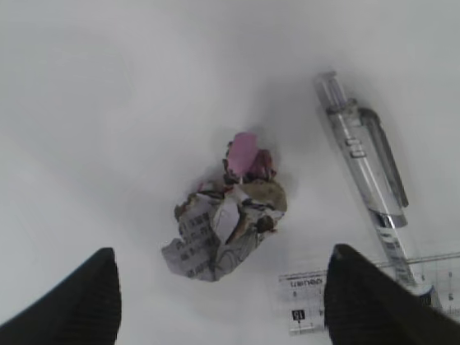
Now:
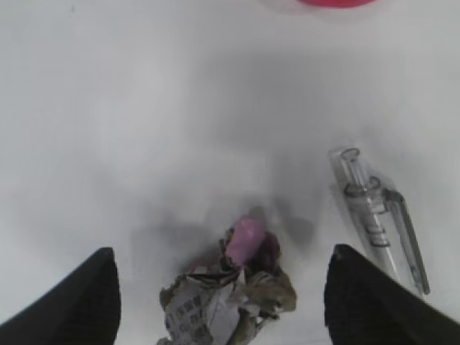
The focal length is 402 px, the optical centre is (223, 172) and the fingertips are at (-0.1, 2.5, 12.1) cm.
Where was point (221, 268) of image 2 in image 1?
[225, 183]
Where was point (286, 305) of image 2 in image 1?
[278, 206]
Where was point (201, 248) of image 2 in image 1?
[208, 171]
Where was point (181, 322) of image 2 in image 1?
[192, 231]
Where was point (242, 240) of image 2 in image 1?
[239, 151]
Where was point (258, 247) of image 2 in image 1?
[254, 158]
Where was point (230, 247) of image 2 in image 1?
[229, 158]
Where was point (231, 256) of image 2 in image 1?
[232, 168]
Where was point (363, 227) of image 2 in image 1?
[343, 142]
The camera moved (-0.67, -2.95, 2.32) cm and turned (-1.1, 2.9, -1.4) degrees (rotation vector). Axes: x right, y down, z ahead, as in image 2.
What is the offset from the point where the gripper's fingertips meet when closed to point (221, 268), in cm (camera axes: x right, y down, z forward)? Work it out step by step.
Same point in image 1: (225, 183)
Lens distortion: small
With the camera's turn undone = (225, 183) rotated by (1.1, -2.9, 1.4) degrees = (204, 175)
Shift in y = 175 - 268 = -93 px
Pixels from centre = 175 - 172 = 3 px
Depth = (focal length * move down - pixels from centre * move ahead) / shift = (402 * (-2.95) - 3 * 2.32) / (-93) = (-1185.9 - 6.96) / (-93) = -1192.86 / (-93) = 12.8 cm
Right of the camera = (x - centre x) * depth / focal length = (221 - 223) * 12.8 / 402 = -0.1 cm
Down from the camera = (y - centre y) * depth / focal length = (268 - 172) * 12.8 / 402 = 3.1 cm
Offset = (right, down, depth) - fingertips = (-0.1, 3.1, 12.8) - (-0.1, 2.5, 12.1) = (0.0, 0.6, 0.7) cm
Is that point where the fingertips would close? yes
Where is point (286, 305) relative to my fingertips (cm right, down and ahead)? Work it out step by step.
Same point in image 1: (278, 206)
Lens distortion: small
With the camera's turn undone = (278, 206) rotated by (1.1, -2.9, 1.4) degrees = (257, 199)
Shift in y = 199 - 305 = -106 px
Pixels from centre = 199 - 172 = 27 px
Depth = (focal length * move down - pixels from centre * move ahead) / shift = (402 * (-2.95) - 27 * 2.32) / (-106) = (-1185.9 - 62.64) / (-106) = -1248.54 / (-106) = 11.8 cm
Right of the camera = (x - centre x) * depth / focal length = (286 - 223) * 11.8 / 402 = 1.8 cm
Down from the camera = (y - centre y) * depth / focal length = (305 - 172) * 11.8 / 402 = 3.9 cm
Offset = (right, down, depth) - fingertips = (1.8, 3.9, 11.8) - (-0.1, 2.5, 12.1) = (1.9, 1.4, -0.3) cm
Is that point where the fingertips would close? maybe
